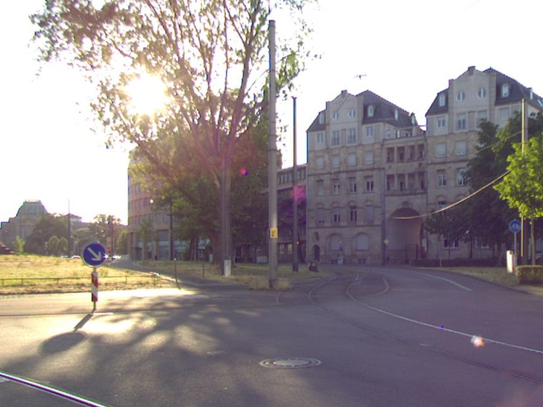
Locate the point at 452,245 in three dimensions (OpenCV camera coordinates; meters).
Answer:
(20.01, 4.52, 68.28)

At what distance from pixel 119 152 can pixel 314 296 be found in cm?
2498

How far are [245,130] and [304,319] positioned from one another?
100 ft

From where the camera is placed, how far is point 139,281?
30.6 meters

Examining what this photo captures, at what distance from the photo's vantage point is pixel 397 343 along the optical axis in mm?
9601

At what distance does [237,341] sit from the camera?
32.4ft

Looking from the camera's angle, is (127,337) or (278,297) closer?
(127,337)

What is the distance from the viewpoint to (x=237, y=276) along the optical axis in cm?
3362

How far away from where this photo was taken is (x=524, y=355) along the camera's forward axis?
28.1 ft

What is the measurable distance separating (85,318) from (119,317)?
696 mm

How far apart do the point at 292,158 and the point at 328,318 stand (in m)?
29.1

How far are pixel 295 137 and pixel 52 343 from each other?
33576 mm

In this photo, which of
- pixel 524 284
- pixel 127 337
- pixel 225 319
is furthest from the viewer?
pixel 524 284

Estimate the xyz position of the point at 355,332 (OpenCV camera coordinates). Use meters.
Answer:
(1.50, 2.25, 11.12)

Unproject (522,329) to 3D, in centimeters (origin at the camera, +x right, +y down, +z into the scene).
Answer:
(470, 227, 1132)

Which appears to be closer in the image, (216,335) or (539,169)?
(216,335)

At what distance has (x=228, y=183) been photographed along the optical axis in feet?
130

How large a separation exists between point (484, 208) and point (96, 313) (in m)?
43.1

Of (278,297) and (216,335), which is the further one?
(278,297)

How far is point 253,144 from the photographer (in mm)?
45012

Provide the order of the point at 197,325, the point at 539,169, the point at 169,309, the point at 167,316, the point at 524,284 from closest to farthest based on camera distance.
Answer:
the point at 197,325, the point at 167,316, the point at 169,309, the point at 524,284, the point at 539,169

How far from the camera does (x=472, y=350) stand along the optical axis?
903 cm

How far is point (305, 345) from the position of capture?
30.8 ft
